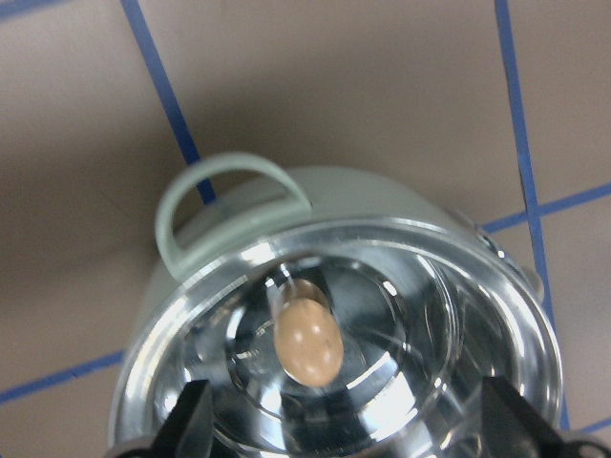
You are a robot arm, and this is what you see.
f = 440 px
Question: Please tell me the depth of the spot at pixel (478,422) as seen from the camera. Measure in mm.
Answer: roughly 281 mm

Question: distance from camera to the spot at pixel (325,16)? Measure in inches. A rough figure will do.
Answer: roughly 11 in

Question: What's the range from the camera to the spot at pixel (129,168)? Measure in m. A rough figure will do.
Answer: roughly 0.29 m

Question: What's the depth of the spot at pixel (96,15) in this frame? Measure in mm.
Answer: roughly 262 mm

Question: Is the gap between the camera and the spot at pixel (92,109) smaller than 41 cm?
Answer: yes

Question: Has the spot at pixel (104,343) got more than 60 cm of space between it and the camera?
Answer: no

